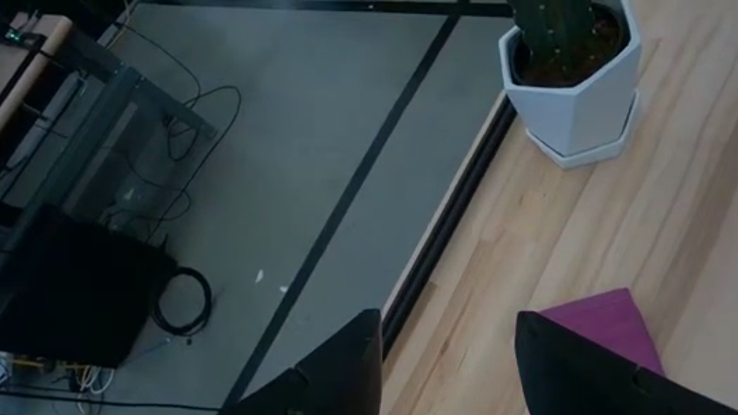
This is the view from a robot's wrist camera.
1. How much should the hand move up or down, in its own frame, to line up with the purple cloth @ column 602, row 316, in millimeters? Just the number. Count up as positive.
-159
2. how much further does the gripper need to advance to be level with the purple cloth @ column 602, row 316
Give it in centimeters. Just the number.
32
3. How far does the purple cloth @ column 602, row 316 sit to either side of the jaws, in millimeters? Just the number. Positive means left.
-188
